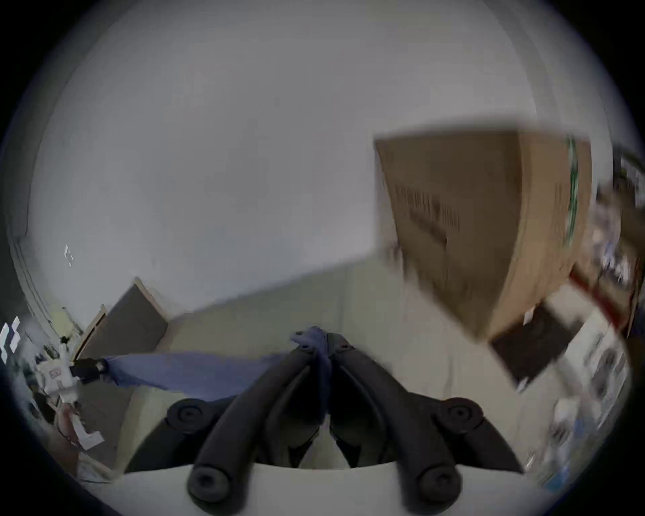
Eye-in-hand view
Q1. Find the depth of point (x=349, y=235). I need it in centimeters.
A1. It's about 83.3 cm away.

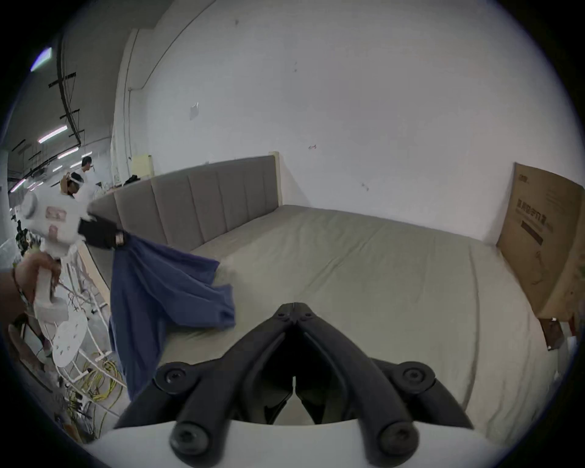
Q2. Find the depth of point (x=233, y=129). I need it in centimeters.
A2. It's about 123.3 cm away.

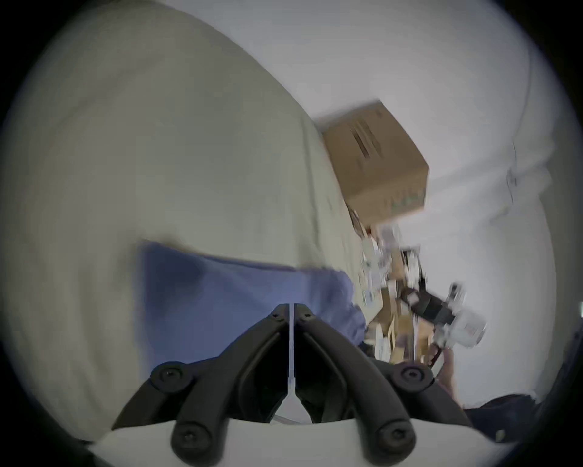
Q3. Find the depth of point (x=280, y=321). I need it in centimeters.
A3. It's about 8.3 cm away.

